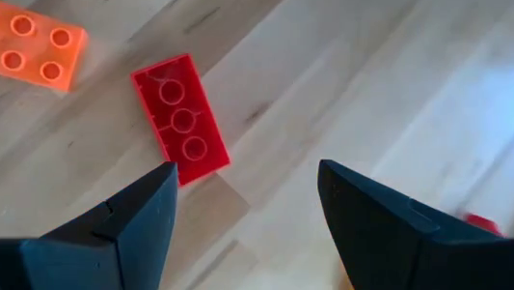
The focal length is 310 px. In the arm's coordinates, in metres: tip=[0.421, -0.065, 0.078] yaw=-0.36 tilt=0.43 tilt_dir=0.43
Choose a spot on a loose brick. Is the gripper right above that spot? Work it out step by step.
Loose brick: at (180, 118)
Where the gripper would land: (205, 147)
Error right in the picture ≈ -0.014 m
Error up in the picture ≈ 0.016 m
Picture right, in the arm's axes = (cos(yaw), sin(yaw)) = (cos(-0.36), sin(-0.36)) = (0.936, -0.352)
Picture up, in the arm's axes = (-sin(yaw), cos(yaw)) = (0.352, 0.936)
Move = error right × picture right + error up × picture up = -0.014 × (0.936, -0.352) + 0.016 × (0.352, 0.936) = (-0.007, 0.020) m
New position = tip + move = (0.421, -0.065) + (-0.007, 0.020) = (0.414, -0.045) m
Length of the move = √((-0.007)² + 0.020²) = 0.021 m
Lined up (within 0.02 m)? 0.021 ≥ 0.02, so no
